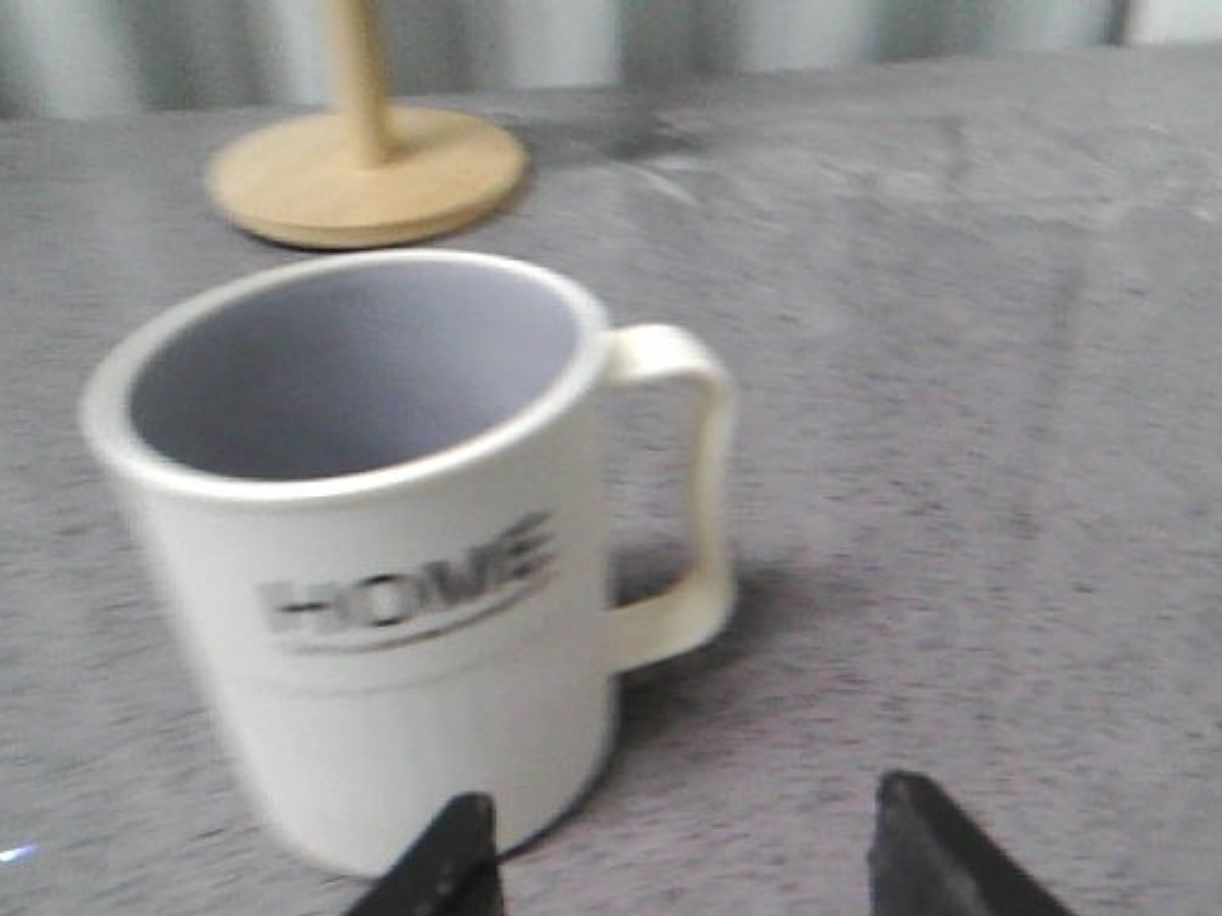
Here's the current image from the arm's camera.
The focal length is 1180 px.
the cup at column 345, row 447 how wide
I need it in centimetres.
11.1 centimetres

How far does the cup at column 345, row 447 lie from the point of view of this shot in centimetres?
24.0 centimetres

